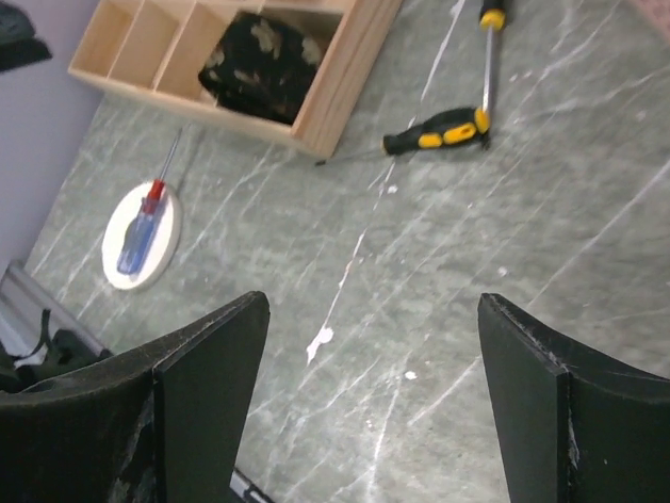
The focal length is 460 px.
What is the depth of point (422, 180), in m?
0.35
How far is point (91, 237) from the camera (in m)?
0.56
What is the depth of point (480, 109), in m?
0.34
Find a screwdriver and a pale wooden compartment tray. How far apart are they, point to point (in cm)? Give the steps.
Screwdriver: pixel (141, 230), depth ≈ 47.8 cm
Pale wooden compartment tray: pixel (153, 33), depth ≈ 55.0 cm
Gap in the image plane ≈ 24.0 cm
Depth gap = 55.0 - 47.8 = 7.2 cm
Straight-line distance = √(gap in the image plane² + depth gap²) = √(24.0² + 7.2²) = 25.1 cm
